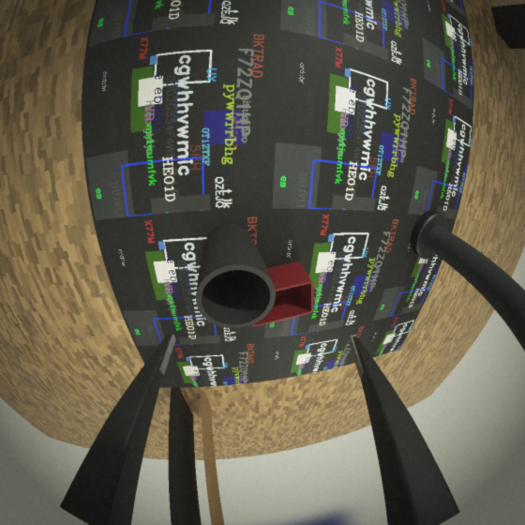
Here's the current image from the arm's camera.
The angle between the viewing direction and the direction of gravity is 31 deg.
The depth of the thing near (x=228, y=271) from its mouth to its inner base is 11 centimetres.
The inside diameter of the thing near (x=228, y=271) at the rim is 6 centimetres.
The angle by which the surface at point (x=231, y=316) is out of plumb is 1 deg.
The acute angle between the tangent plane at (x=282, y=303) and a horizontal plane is 90 deg.
